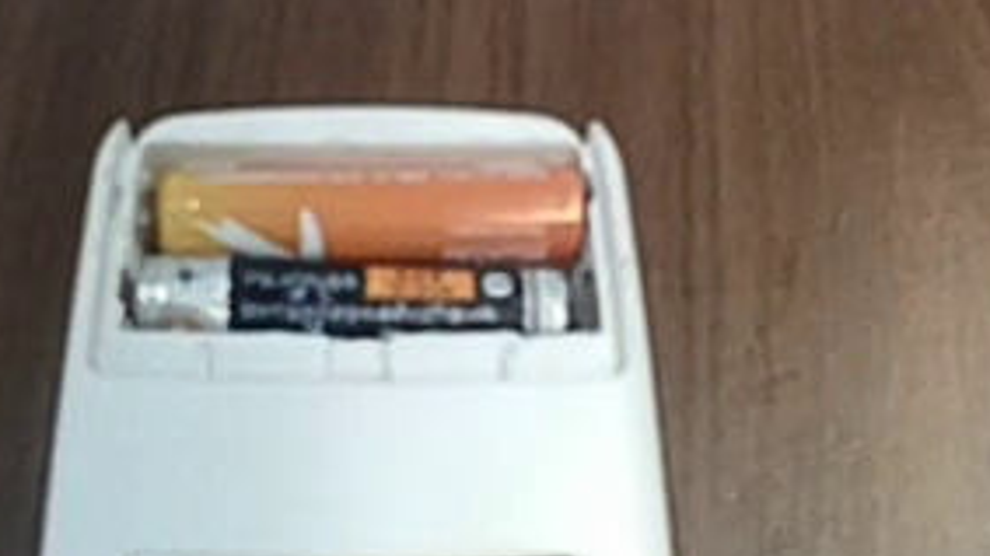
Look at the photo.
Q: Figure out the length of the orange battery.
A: 1.7 in
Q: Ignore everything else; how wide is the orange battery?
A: 0.4 in
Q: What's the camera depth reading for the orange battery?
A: 4.5 in
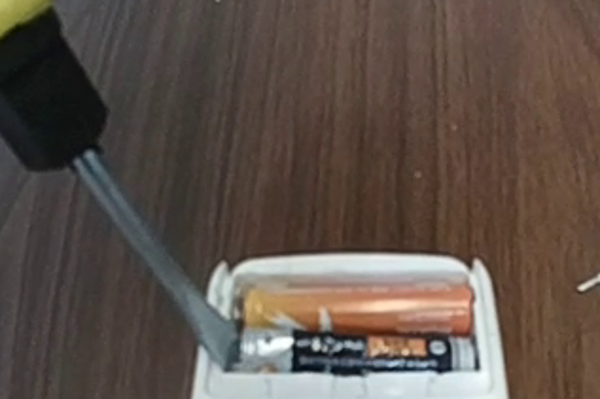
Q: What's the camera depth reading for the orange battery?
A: 4.6 in
